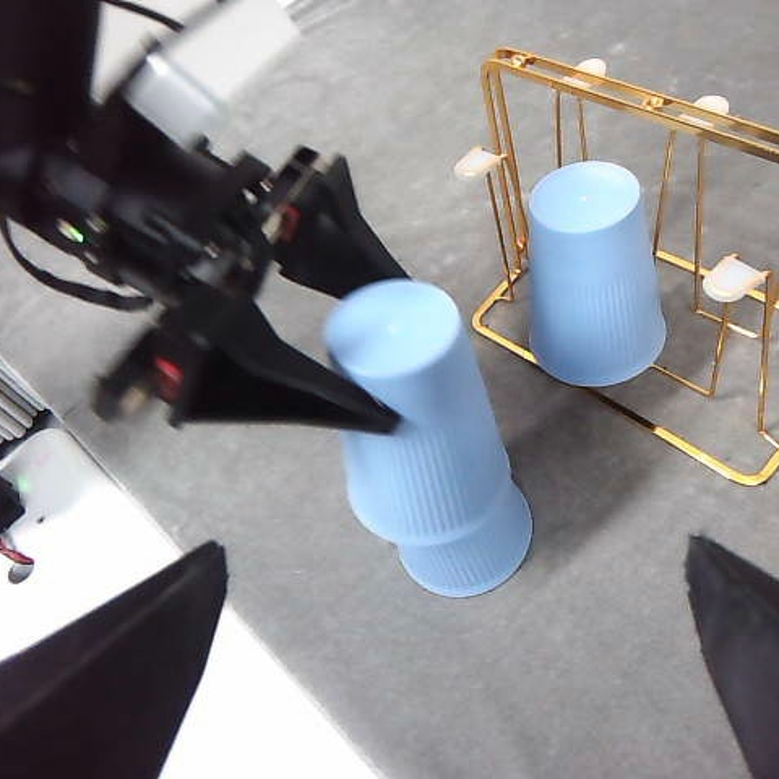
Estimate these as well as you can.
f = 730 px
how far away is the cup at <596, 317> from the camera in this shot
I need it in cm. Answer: Somewhere near 39.2 centimeters.
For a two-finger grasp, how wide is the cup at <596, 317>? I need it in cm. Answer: 6.7 centimeters wide.
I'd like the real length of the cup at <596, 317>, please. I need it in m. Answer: 0.124 meters, roughly.
